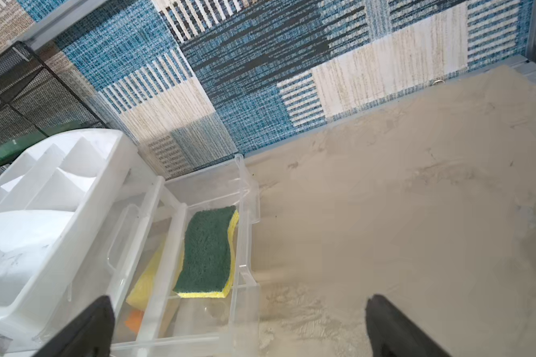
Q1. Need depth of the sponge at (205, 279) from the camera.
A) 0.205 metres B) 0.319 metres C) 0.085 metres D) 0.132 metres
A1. B

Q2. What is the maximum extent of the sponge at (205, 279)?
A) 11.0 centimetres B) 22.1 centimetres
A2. A

